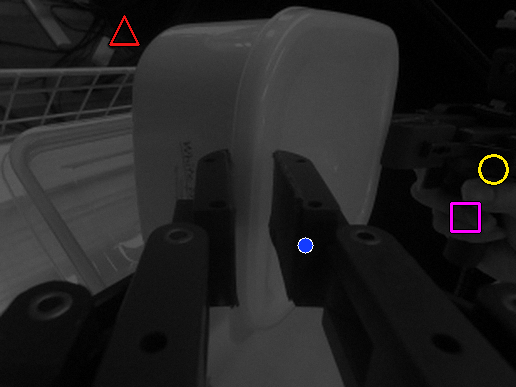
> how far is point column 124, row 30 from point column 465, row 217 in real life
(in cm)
Approx. 179.9cm
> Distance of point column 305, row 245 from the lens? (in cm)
Approx. 8.4cm
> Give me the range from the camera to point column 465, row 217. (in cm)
Approx. 25.2cm
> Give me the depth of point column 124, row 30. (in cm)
Approx. 167.3cm
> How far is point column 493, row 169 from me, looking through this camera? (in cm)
Approx. 21.3cm
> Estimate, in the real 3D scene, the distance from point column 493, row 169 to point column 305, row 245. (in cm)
Approx. 17.9cm
